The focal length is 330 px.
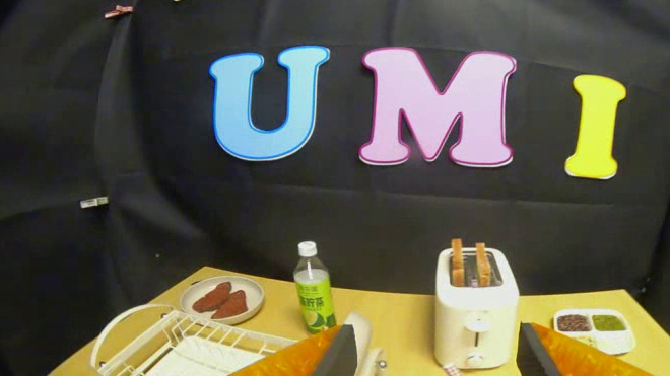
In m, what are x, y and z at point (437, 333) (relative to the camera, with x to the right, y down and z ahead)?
(0.134, 0.245, 0.424)

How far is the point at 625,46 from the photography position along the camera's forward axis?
1.805 ft

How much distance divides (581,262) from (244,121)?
3.136ft

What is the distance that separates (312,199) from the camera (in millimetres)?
784

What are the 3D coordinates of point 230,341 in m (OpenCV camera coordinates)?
(-0.214, 0.306, 0.531)

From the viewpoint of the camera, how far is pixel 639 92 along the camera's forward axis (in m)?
0.563

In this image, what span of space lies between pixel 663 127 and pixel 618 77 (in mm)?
221

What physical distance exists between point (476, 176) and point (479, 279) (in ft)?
1.060

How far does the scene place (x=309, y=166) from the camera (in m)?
0.771

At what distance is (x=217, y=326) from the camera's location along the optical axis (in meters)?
0.487

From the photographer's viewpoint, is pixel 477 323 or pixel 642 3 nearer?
pixel 477 323

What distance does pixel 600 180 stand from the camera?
2.052 ft

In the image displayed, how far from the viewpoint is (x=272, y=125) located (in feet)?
2.547

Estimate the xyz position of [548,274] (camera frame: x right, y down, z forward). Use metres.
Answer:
(0.524, 0.256, 0.684)

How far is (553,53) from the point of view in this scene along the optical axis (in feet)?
1.994

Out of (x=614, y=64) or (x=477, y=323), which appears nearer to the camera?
(x=477, y=323)

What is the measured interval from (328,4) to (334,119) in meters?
0.339

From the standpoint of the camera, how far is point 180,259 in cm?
96.2

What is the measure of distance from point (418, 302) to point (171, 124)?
83.8cm

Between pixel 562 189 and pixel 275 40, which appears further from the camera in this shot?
pixel 275 40

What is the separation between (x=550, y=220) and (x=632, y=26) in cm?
69.9
